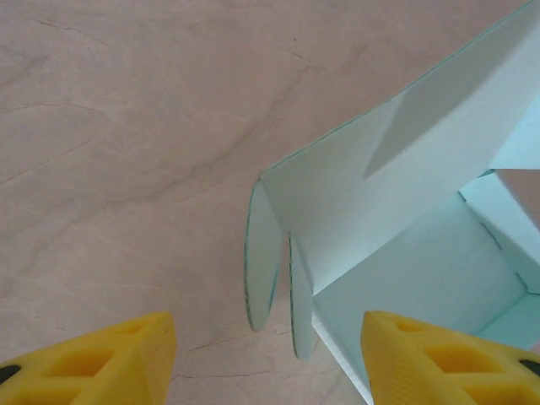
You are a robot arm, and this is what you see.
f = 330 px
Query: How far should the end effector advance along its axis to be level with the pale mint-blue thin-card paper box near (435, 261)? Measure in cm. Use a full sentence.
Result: The gripper's remaining advance to be level with the pale mint-blue thin-card paper box near (435, 261) is 14.6 cm.
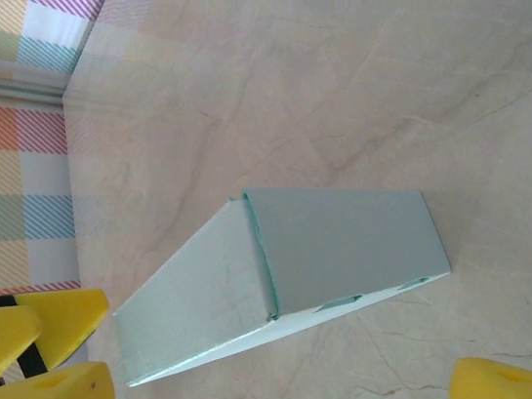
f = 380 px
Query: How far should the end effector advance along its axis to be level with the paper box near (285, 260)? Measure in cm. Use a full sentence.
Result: The gripper's remaining advance to be level with the paper box near (285, 260) is 3.2 cm.
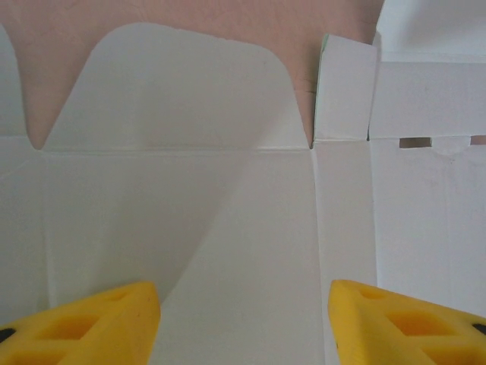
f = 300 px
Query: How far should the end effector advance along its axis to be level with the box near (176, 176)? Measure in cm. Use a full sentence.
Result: The gripper's remaining advance to be level with the box near (176, 176) is 2.3 cm.
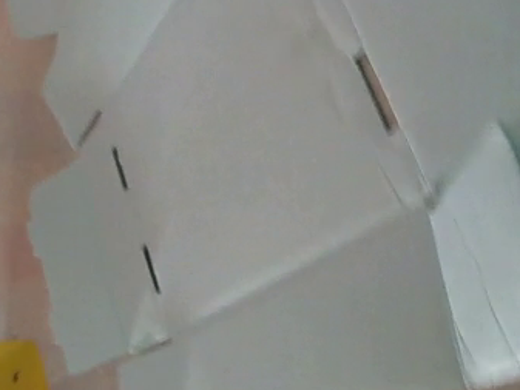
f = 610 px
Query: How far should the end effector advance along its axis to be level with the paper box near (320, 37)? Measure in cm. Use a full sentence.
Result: The gripper's remaining advance to be level with the paper box near (320, 37) is 8.3 cm.
